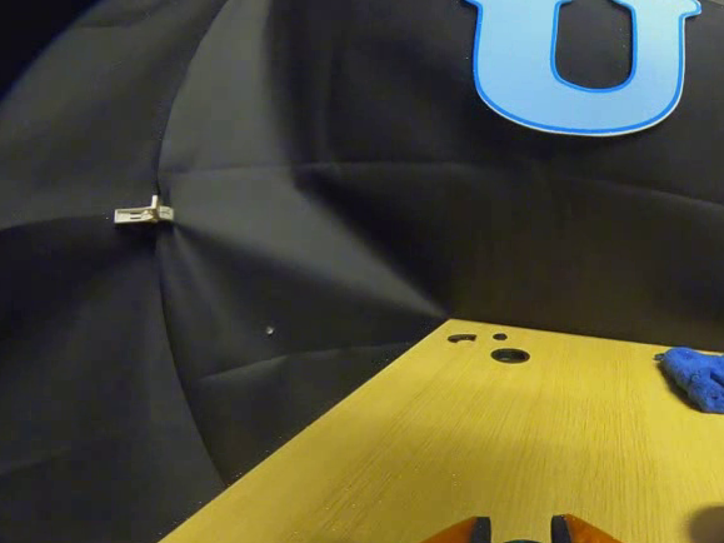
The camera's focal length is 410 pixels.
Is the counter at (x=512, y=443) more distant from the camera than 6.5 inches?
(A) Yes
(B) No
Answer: A
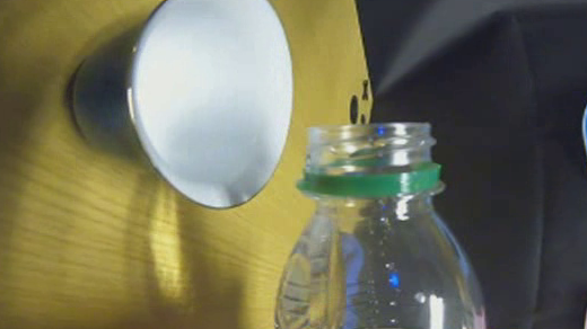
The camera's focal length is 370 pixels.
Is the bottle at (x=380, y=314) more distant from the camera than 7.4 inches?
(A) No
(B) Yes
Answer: A
